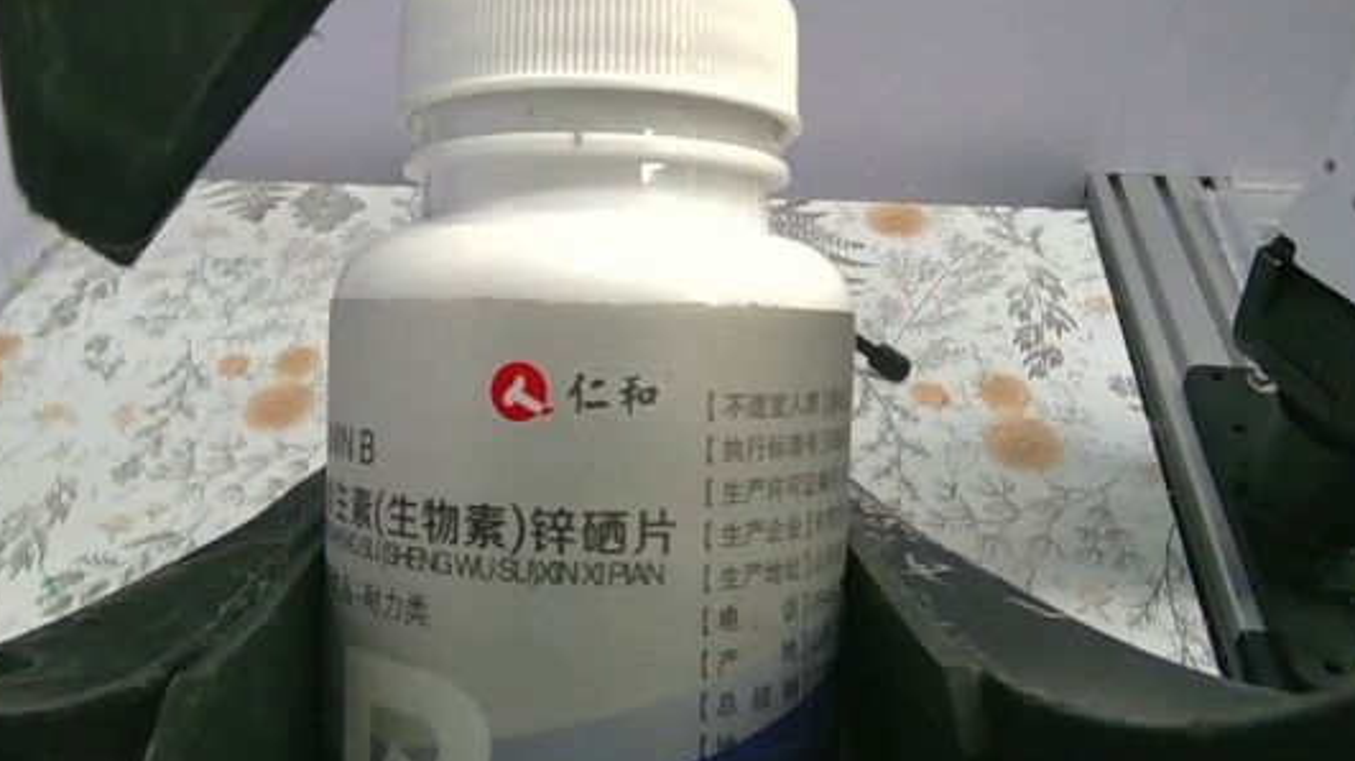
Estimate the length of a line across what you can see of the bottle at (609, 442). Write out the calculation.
Real span ≈ 4.5 cm
Edges: (330, 441), (848, 443)
Span in the image = √((848 - 330)² + (443 - 441)²) = 518 px
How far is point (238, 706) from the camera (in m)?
0.083
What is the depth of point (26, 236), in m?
0.797
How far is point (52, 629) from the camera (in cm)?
8.4
